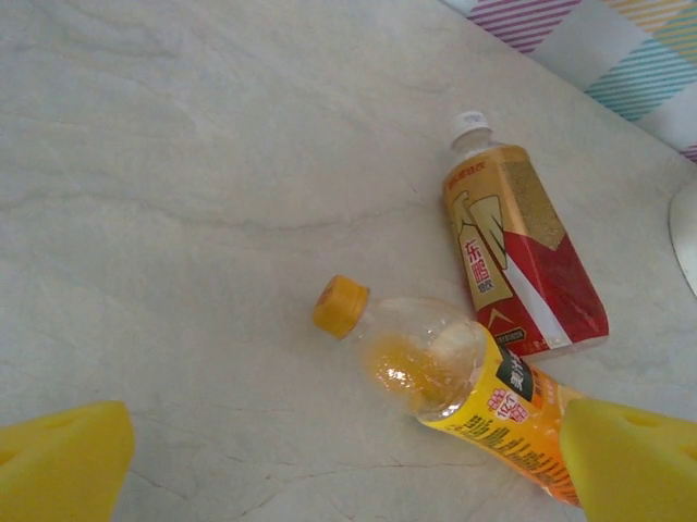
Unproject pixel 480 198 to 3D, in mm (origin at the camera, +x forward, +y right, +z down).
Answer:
(281, 91, -42)

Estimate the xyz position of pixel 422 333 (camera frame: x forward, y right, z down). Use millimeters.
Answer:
(216, 40, 36)

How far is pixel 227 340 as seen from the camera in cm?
22.6

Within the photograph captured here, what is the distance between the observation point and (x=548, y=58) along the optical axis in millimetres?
485

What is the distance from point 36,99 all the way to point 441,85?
31.2cm

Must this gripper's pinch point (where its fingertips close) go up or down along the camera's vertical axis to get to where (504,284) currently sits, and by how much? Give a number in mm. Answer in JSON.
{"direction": "up", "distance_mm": 22}

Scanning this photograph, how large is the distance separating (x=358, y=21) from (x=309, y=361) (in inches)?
11.98

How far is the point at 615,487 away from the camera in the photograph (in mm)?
76

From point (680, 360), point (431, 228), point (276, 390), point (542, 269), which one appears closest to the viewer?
point (276, 390)

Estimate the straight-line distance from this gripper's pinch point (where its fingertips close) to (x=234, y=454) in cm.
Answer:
14.0

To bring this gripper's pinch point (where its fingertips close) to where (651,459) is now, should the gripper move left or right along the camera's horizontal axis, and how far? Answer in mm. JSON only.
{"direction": "right", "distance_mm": 49}

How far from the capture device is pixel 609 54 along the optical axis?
0.469 metres

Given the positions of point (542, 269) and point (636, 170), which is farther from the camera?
point (636, 170)

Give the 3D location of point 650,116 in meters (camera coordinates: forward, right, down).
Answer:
(0.524, 0.382, -0.180)

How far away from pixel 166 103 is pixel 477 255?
0.725 feet

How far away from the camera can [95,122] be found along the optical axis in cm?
24.2

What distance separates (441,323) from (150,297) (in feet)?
0.491

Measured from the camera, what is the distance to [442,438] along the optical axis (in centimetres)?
25.6

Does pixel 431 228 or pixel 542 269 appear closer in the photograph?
pixel 542 269

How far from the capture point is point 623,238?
41.8 centimetres

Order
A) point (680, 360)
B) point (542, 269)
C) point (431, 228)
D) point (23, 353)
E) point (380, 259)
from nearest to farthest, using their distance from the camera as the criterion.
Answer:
point (23, 353)
point (542, 269)
point (380, 259)
point (431, 228)
point (680, 360)

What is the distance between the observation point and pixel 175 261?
231 millimetres

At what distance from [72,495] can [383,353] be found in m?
0.157

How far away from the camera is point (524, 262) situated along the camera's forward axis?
25.9 cm

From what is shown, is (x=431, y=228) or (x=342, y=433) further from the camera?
(x=431, y=228)

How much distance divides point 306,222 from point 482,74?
0.907 feet

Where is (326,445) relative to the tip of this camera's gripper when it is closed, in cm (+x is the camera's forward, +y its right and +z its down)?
(13.4, -0.9, 6.2)
